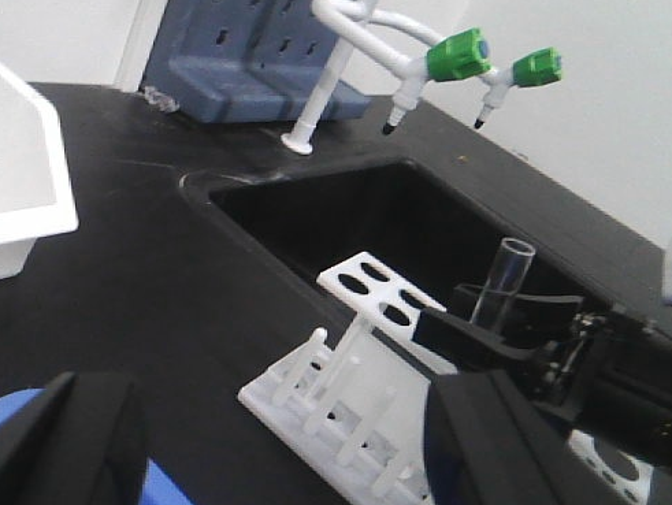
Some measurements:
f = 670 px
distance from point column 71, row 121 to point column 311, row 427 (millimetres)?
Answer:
413 mm.
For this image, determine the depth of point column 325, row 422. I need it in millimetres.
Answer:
443 mm.
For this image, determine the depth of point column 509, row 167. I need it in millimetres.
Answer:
1328 mm.
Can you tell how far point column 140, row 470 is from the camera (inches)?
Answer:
4.3 in.
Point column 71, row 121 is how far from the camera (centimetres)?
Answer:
66.0 cm.
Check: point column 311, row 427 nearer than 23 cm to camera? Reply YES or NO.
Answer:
NO.
